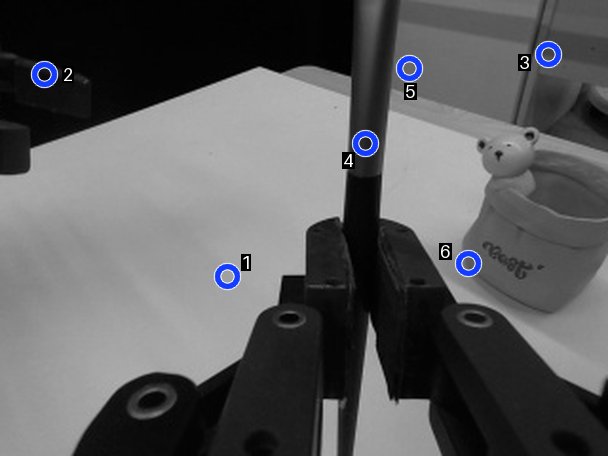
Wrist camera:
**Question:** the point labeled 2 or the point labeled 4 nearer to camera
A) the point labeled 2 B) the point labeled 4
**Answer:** B)

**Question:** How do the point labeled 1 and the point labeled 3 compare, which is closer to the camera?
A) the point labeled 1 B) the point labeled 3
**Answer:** A)

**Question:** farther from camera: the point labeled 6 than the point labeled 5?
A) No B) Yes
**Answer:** A)

